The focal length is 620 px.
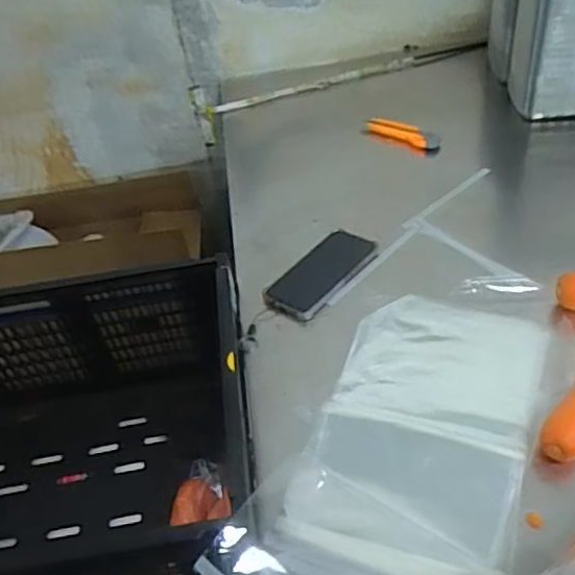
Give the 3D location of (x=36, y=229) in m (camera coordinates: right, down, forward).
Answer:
(-0.592, -0.136, 1.507)

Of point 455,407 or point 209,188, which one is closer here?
point 455,407

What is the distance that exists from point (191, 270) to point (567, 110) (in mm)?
697

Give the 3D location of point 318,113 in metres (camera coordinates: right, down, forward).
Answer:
(0.065, -0.351, 1.262)

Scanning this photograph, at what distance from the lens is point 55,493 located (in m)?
0.843

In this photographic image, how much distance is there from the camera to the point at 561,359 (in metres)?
0.665

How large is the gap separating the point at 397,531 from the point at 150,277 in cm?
46.5

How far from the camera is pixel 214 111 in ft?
4.124

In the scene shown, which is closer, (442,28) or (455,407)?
(455,407)

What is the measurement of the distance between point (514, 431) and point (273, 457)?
246 millimetres

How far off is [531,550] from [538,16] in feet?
2.614

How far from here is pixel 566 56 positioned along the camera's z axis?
970 millimetres

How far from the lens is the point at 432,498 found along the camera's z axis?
56.1 cm

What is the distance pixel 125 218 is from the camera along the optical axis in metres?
1.503

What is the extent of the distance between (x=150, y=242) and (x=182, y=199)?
22.2cm

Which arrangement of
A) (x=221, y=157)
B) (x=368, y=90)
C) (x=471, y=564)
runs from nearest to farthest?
(x=471, y=564), (x=368, y=90), (x=221, y=157)

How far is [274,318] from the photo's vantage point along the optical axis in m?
0.798

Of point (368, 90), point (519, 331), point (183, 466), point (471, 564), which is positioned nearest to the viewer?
point (471, 564)

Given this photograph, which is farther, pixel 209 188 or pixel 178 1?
pixel 209 188

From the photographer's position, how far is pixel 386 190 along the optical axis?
984 mm

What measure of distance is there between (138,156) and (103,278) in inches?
30.30

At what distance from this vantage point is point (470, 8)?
4.174ft

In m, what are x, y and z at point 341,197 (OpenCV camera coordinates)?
(0.088, -0.143, 0.994)
